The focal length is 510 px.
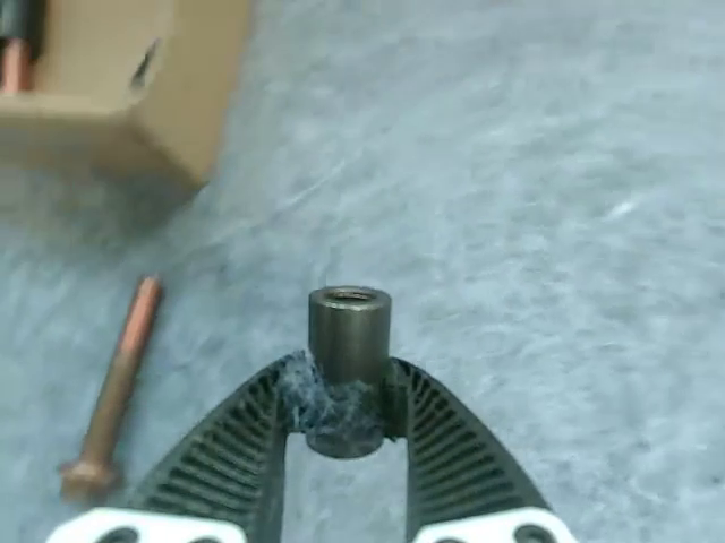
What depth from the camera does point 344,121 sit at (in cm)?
18.9

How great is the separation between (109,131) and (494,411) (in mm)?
144

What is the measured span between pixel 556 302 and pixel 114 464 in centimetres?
15.9

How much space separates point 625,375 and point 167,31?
0.565 feet

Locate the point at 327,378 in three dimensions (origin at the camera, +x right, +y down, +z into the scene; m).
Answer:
(-0.010, 0.022, 0.108)

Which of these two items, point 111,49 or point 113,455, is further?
point 111,49

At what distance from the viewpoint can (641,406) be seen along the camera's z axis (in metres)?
0.155

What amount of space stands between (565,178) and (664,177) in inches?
1.21

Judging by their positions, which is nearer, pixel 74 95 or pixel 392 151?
pixel 392 151

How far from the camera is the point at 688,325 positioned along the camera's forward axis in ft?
0.516

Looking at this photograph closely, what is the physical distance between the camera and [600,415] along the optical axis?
0.512 feet

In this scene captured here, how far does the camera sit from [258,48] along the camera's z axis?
20.1cm

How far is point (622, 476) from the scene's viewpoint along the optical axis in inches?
5.98

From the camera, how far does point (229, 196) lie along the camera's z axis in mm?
190

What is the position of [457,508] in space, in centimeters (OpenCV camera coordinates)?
(1.3, 3.8, 8.2)

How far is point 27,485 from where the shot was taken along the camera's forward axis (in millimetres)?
180

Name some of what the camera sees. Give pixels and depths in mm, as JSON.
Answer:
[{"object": "bolt", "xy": [114, 390], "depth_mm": 173}, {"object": "dark metal sleeve", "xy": [349, 337], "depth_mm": 105}]
